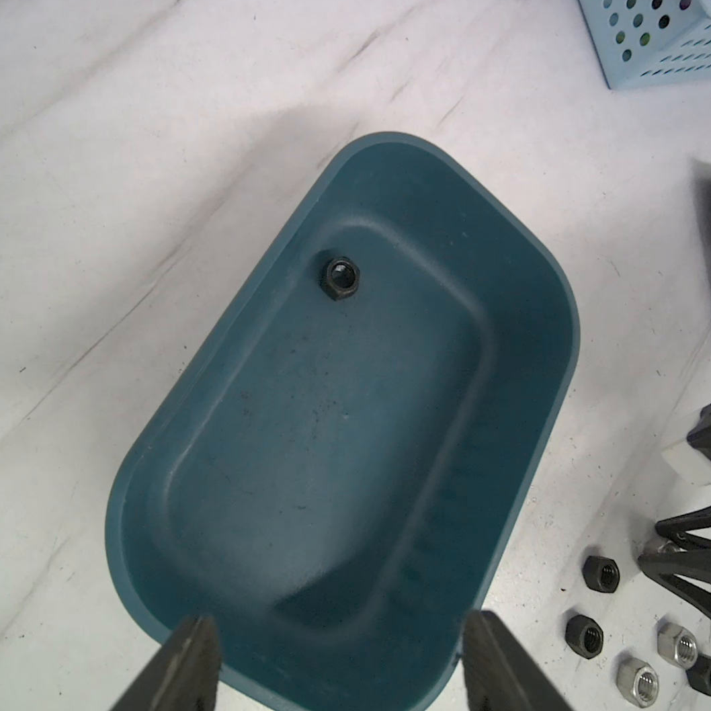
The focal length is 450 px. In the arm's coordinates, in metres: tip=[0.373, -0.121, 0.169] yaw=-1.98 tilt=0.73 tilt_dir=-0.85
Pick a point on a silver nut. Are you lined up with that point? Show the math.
Silver nut: pixel (639, 681)
Going straight down, the gripper lands at: (225, 531)
Error right in the picture ≈ 0.277 m
Error up in the picture ≈ -0.106 m
Picture right, in the arm's axes = (cos(yaw), sin(yaw)) = (cos(-1.98), sin(-1.98)) = (-0.398, -0.917)
Picture up, in the arm's axes = (-sin(yaw), cos(yaw)) = (0.917, -0.398)
Move = error right × picture right + error up × picture up = 0.277 × (-0.398, -0.917) + (-0.106) × (0.917, -0.398) = (-0.207, -0.212) m
Goal = tip + move = (0.373, -0.121) + (-0.207, -0.212) = (0.166, -0.333) m
Distance to move = √((-0.207)² + (-0.212)²) = 0.296 m
Lined up (within 0.02 m)? 0.296 ≥ 0.02, so no
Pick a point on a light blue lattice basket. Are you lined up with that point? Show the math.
Light blue lattice basket: pixel (666, 37)
Going straight down, the gripper lands at: (225, 531)
Error right in the picture ≈ 0.302 m
Error up in the picture ≈ 0.322 m
Picture right, in the arm's axes = (cos(yaw), sin(yaw)) = (cos(-1.98), sin(-1.98)) = (-0.398, -0.917)
Picture up, in the arm's axes = (-sin(yaw), cos(yaw)) = (0.917, -0.398)
Move = error right × picture right + error up × picture up = 0.302 × (-0.398, -0.917) + 0.322 × (0.917, -0.398) = (0.175, -0.405) m
Goal = tip + move = (0.373, -0.121) + (0.175, -0.405) = (0.548, -0.526) m
Distance to move = √(0.175² + (-0.405)²) = 0.441 m
Lined up (within 0.02 m)? 0.441 ≥ 0.02, so no
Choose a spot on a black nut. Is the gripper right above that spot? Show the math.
Black nut: pixel (599, 566)
Going straight down, the gripper lands at: (225, 531)
Error right in the picture ≈ 0.246 m
Error up in the picture ≈ -0.033 m
Picture right, in the arm's axes = (cos(yaw), sin(yaw)) = (cos(-1.98), sin(-1.98)) = (-0.398, -0.917)
Picture up, in the arm's axes = (-sin(yaw), cos(yaw)) = (0.917, -0.398)
Move = error right × picture right + error up × picture up = 0.246 × (-0.398, -0.917) + (-0.033) × (0.917, -0.398) = (-0.128, -0.212) m
Goal = tip + move = (0.373, -0.121) + (-0.128, -0.212) = (0.245, -0.333) m
Distance to move = √((-0.128)² + (-0.212)²) = 0.248 m
Lined up (within 0.02 m)? 0.248 ≥ 0.02, so no
